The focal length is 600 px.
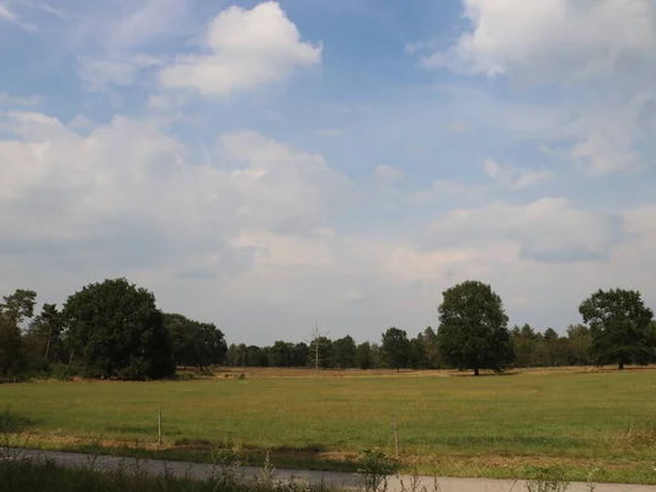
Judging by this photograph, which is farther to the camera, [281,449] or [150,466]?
[281,449]

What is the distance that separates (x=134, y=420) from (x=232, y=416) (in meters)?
5.40

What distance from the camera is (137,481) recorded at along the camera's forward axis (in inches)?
296

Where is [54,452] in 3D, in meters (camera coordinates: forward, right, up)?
(17.05, -7.87, -5.94)

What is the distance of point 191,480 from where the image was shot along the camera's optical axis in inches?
319

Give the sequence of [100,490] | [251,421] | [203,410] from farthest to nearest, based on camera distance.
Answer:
[203,410], [251,421], [100,490]

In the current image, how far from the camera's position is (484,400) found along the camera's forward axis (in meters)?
44.9

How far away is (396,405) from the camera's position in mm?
41757

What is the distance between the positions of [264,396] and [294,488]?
50051 millimetres

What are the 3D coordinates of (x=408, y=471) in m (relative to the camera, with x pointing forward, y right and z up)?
(14.19, 1.89, -5.35)

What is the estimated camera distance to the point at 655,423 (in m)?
25.4

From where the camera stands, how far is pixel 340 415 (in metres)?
34.2

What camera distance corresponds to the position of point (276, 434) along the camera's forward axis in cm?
2501

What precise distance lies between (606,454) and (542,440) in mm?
4087

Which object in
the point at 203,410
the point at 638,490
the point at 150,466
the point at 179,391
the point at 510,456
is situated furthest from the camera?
the point at 179,391

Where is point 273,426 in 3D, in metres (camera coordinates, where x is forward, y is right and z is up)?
(28.58, -2.60, -8.64)

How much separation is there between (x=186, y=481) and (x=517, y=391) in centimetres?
5312

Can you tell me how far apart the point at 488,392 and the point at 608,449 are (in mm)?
37164

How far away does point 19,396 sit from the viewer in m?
55.9

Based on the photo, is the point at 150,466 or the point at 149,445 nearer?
the point at 150,466

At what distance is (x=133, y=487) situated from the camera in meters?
7.30

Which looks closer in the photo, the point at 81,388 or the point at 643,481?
the point at 643,481

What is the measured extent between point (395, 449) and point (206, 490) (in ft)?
39.3
